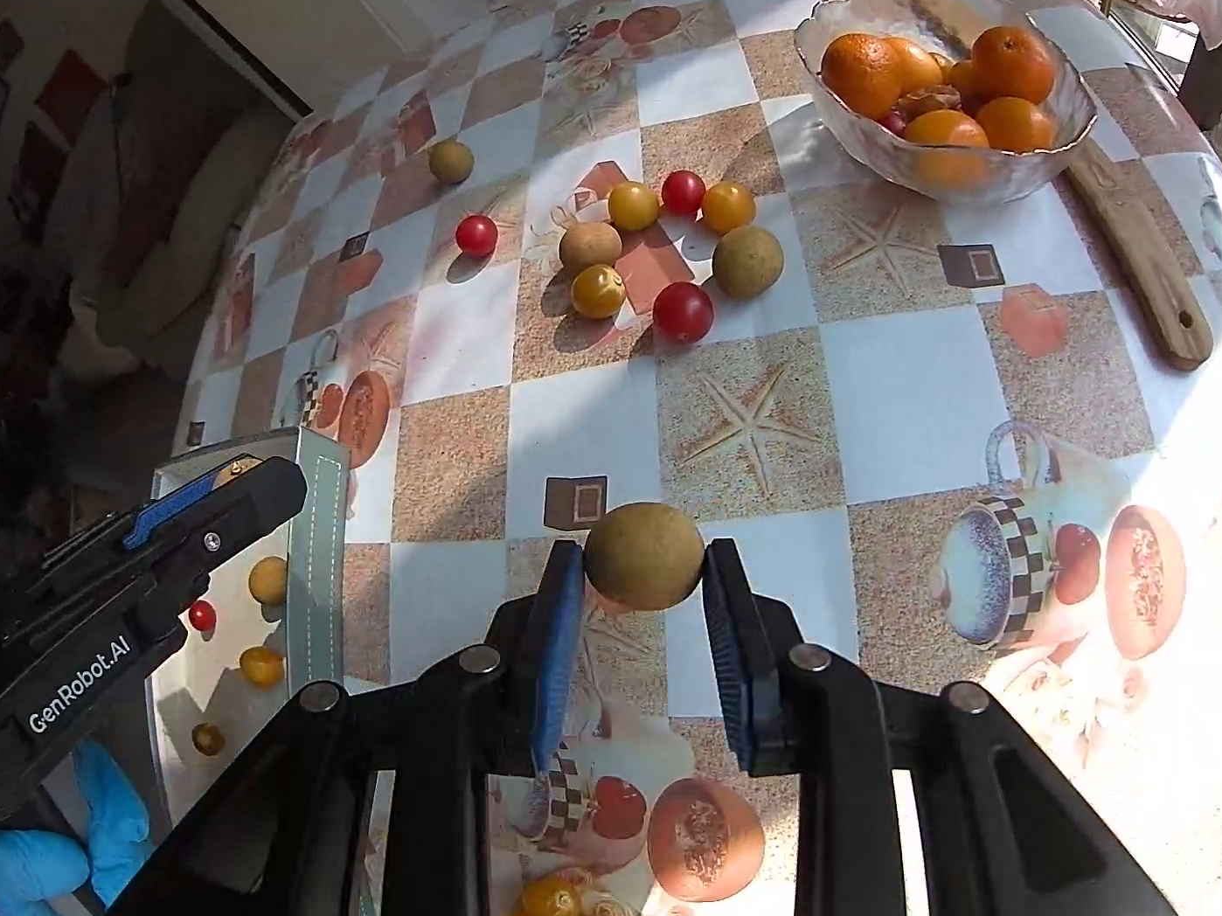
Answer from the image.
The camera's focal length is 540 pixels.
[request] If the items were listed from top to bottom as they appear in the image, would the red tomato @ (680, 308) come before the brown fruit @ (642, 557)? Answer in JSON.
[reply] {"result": "yes"}
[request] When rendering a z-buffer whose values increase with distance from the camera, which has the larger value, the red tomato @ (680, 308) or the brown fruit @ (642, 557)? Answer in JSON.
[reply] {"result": "the red tomato"}
